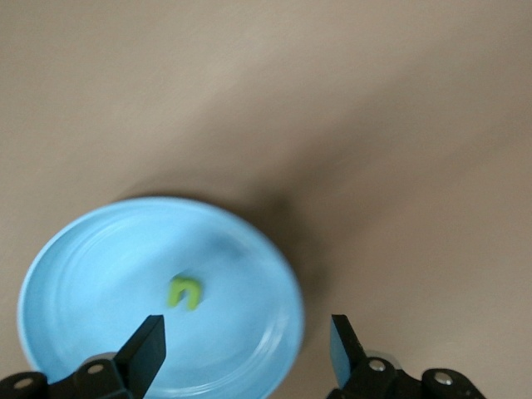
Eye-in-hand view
With respect to the fingers, the blue plate at pixel x=111, y=270 is located on the left.
From the lens, the blue plate at pixel x=111, y=270 is about twenty-three centimetres away.
